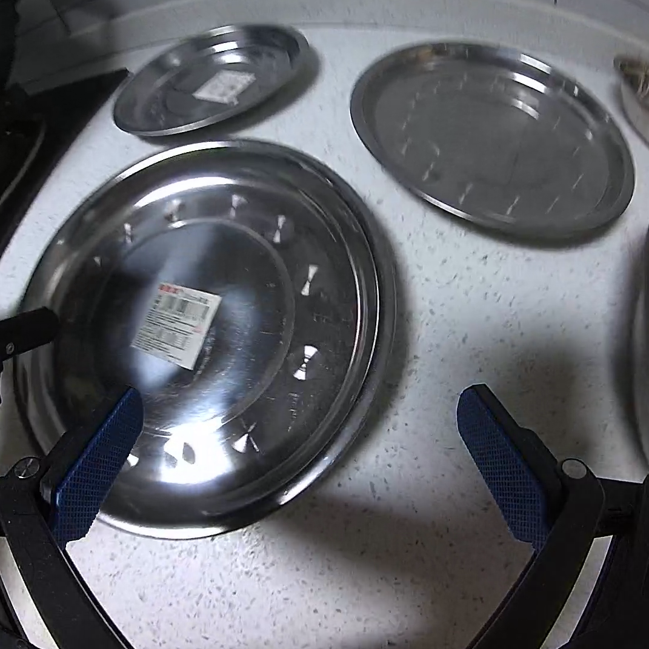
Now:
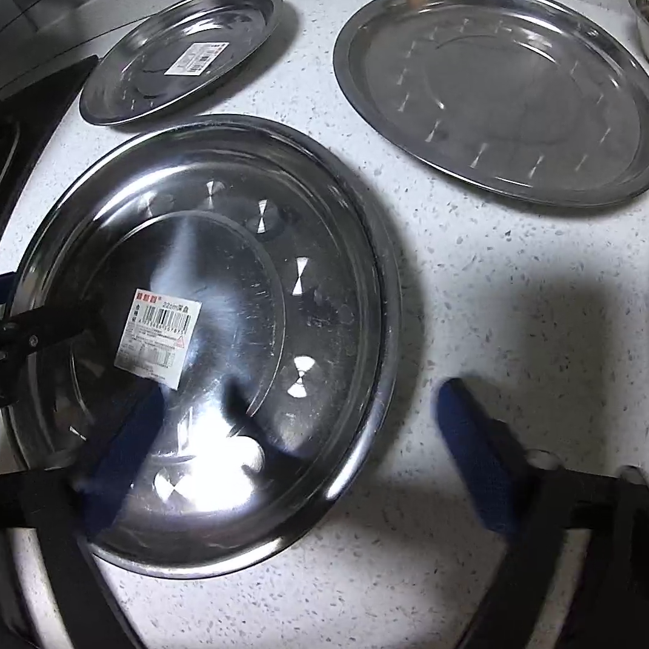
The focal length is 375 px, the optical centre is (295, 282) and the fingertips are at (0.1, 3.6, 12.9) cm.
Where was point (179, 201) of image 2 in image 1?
[204, 210]
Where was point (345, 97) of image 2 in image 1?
[357, 135]
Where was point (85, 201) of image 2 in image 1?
[113, 201]
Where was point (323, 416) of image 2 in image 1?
[322, 396]
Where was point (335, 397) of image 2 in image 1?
[334, 380]
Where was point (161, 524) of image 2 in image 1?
[159, 491]
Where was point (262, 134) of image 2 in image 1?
[284, 159]
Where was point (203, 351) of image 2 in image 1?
[219, 337]
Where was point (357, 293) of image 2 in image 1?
[358, 296]
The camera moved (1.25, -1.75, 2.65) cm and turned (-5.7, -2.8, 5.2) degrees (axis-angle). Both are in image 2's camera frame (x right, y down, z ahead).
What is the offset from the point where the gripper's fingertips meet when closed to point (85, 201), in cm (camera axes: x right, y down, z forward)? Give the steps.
Match in image 1: (113, 201)
Lens distortion: too large to triangulate
Estimated depth ≈ 19.4 cm
Right of the camera ≈ -12.5 cm
Down from the camera ≈ -4.8 cm
From the fingertips = (right, down, depth) − fingertips = (-12.5, -4.8, 19.4) − (0.1, 3.6, 12.9) = (-12.6, -8.4, 6.5) cm
Between the fingers? no
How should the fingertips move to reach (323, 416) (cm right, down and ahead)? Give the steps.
Match in image 1: (322, 396)
Lens distortion: small
With the camera's turn undone = (322, 396) rotated by (5.7, 2.8, -5.2) degrees = (348, 353)
Disparity in y = 353 − 416 = -63 px
Pixels from centre = 353 − 282 = 71 px
Depth = (focal length × move down − pixels from centre × move ahead) / disparity = (375 × (-1.75) − 71 × 2.65) / (-63) = (-656.25 − 188.15) / (-63) = -844.4 / (-63) = 13.4 cm
Right of the camera ≈ 1.0 cm
Down from the camera ≈ 5.0 cm
From the fingertips = (right, down, depth) − fingertips = (1.0, 5.0, 13.4) − (0.1, 3.6, 12.9) = (0.9, 1.4, 0.5) cm
Between the fingers? maybe
